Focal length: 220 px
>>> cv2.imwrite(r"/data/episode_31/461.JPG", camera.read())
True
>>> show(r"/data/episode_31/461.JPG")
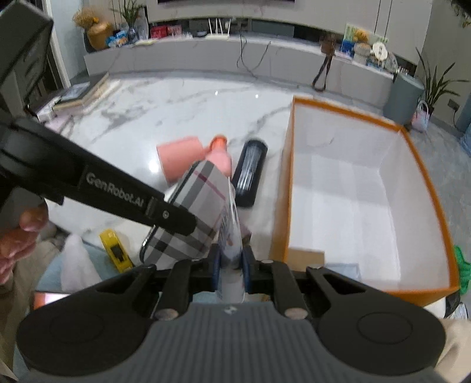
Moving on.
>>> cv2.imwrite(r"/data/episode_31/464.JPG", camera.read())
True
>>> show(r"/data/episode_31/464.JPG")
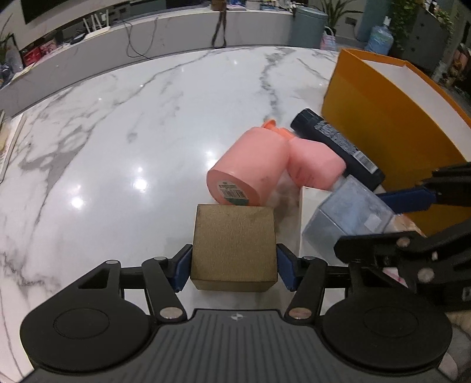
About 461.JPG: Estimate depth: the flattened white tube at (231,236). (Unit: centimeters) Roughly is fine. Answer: 13
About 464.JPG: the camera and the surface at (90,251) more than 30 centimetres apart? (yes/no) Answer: no
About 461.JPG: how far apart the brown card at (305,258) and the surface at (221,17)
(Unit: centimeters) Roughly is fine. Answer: 208
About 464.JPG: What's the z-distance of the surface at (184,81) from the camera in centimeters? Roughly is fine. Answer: 35
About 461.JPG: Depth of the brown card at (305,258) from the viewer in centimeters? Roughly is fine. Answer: 23
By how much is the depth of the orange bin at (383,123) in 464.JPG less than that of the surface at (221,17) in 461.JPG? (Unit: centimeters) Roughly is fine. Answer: 125
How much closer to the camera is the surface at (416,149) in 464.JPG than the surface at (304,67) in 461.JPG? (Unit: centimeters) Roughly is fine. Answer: 127
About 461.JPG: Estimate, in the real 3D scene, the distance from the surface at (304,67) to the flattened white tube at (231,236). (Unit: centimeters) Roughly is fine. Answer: 178
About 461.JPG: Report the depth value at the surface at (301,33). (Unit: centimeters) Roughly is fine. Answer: 145
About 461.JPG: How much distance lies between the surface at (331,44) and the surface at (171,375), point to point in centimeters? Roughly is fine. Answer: 188
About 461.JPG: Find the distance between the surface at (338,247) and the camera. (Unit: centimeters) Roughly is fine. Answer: 29
